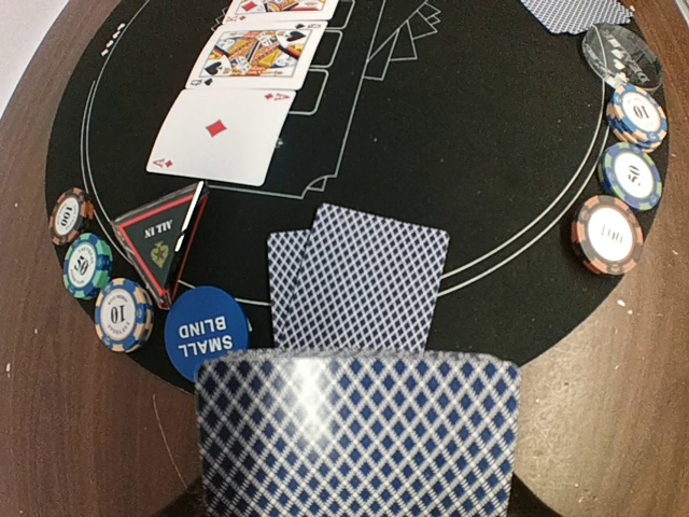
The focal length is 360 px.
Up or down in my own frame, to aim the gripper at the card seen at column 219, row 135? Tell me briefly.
Go up.
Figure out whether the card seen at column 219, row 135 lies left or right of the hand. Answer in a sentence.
Relative to my fingers, the card seen at column 219, row 135 is on my left.
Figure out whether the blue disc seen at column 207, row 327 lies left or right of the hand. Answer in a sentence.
Relative to my fingers, the blue disc seen at column 207, row 327 is on my left.
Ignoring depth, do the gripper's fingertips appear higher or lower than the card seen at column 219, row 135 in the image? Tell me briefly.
The gripper's fingertips are lower in the image.
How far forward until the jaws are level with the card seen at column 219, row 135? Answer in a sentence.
Only counting the approach direction, the card seen at column 219, row 135 is forward of the fingertip plane by 14.2 cm.
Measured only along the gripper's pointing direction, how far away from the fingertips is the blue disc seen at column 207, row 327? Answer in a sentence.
The gripper's remaining advance to be level with the blue disc seen at column 207, row 327 is 7.5 cm.
